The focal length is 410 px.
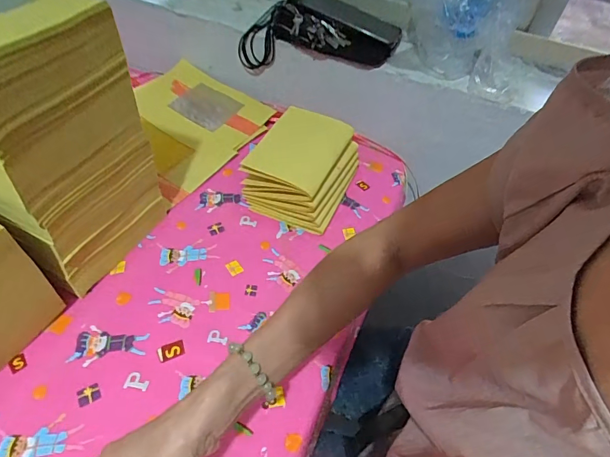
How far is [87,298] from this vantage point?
1.598 feet

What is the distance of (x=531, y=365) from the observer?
23.5 centimetres

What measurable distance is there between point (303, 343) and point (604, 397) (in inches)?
8.70

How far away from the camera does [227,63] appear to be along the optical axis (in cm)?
81.0

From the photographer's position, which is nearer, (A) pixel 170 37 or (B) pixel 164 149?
(B) pixel 164 149

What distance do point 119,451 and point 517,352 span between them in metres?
0.28

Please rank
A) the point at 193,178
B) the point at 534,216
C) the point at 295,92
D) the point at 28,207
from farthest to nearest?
the point at 295,92 > the point at 193,178 > the point at 28,207 > the point at 534,216

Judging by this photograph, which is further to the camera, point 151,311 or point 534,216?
point 151,311

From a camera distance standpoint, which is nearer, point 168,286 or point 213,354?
point 213,354

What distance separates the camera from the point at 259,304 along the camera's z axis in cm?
50.0

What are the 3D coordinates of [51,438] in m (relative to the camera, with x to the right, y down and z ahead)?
(-0.242, 0.201, 0.393)

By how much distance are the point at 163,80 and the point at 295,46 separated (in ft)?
0.83

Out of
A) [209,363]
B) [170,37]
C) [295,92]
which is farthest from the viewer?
[295,92]

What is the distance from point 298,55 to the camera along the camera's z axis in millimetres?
690

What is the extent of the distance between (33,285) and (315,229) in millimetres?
335

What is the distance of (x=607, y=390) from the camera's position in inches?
7.16

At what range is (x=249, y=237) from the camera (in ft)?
1.85

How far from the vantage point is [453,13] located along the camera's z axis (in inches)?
20.57

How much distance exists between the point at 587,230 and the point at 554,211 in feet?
0.13

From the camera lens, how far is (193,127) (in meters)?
0.69

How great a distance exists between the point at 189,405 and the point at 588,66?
345 millimetres

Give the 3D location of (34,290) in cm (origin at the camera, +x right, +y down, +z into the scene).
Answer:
(-27.8, 6.3, 41.9)

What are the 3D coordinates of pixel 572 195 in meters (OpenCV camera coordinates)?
(0.160, -0.020, 0.244)
